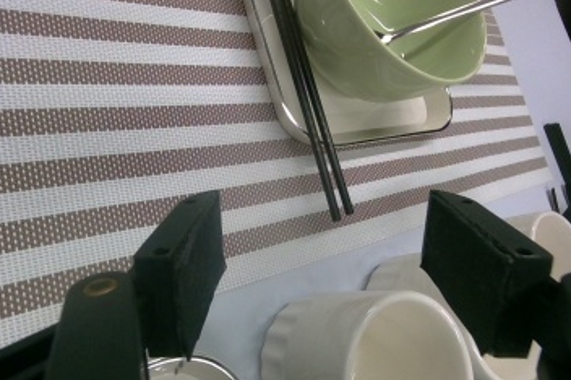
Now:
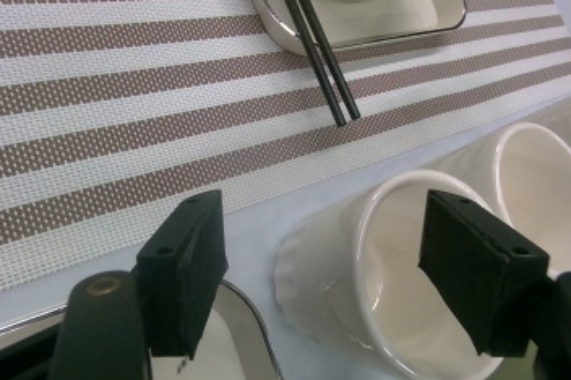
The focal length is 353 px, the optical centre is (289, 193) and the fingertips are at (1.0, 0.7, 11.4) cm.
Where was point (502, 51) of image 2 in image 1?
[478, 146]
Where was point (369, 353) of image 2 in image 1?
out of view
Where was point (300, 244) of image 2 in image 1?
[291, 335]
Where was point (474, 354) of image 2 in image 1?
out of view
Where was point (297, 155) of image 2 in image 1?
[293, 237]
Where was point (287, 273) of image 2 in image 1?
[277, 358]
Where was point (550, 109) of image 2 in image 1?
[517, 221]
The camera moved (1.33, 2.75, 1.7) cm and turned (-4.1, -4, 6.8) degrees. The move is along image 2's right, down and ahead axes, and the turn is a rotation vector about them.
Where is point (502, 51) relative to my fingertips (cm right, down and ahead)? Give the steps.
Same point in image 1: (478, 146)
Lens distortion: small
Without the rotation = (478, 146) rotated by (4.1, 4, -6.8) degrees = (505, 93)
Disparity in y = 93 - 51 = 42 px
Pixels from centre = 93 - 193 = -100 px
Depth = (focal length * move down - pixels from centre * move ahead) / disparity = (353 * 2.75 - (-100) * 1.7) / 42 = (970.75 - (-170)) / 42 = 1140.75 / 42 = 27.2 cm
Right of the camera ≈ 16.6 cm
Down from the camera ≈ -11.0 cm
From the fingertips = (right, down, depth) - fingertips = (16.6, -11.0, 27.2) - (1.0, 0.7, 11.4) = (15.6, -11.7, 15.8) cm
If I closed now, would that point be between the fingertips? no
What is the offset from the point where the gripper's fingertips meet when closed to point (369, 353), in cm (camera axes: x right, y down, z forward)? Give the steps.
Same point in image 1: out of view, so can't triangulate
Estimated depth ≈ 9.6 cm
Right of the camera = (x - centre x) * depth / focal length = (369 - 289) * 9.6 / 353 = 2.2 cm
Down from the camera = (y - centre y) * depth / focal length = (353 - 193) * 9.6 / 353 = 4.4 cm
From the fingertips = (right, down, depth) - fingertips = (2.2, 4.4, 9.6) - (1.0, 0.7, 11.4) = (1.2, 3.7, -1.8) cm
If I closed now, would that point be between the fingertips? no
